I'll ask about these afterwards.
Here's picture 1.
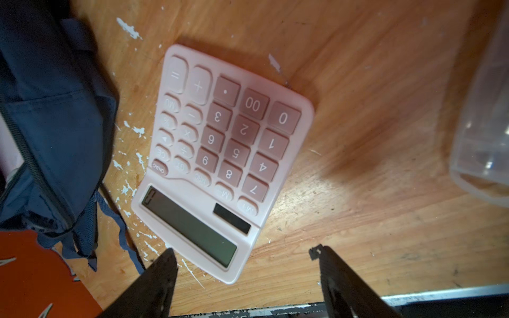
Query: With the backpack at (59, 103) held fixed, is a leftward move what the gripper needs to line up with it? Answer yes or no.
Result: Yes.
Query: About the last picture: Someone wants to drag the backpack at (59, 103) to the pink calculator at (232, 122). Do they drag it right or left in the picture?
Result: right
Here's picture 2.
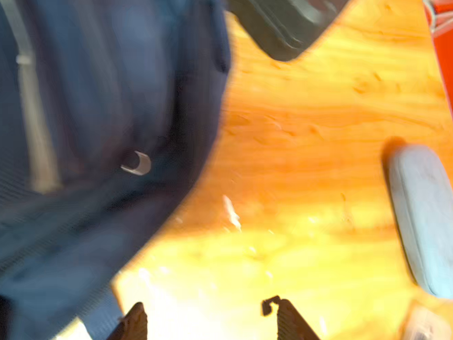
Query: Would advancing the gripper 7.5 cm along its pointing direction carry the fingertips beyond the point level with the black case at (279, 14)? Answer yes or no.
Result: No.
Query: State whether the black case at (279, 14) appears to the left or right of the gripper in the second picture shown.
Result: right
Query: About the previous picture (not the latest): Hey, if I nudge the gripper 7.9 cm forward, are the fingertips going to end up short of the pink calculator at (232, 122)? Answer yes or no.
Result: No.
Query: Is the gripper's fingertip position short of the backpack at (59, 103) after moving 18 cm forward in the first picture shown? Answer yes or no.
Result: No.
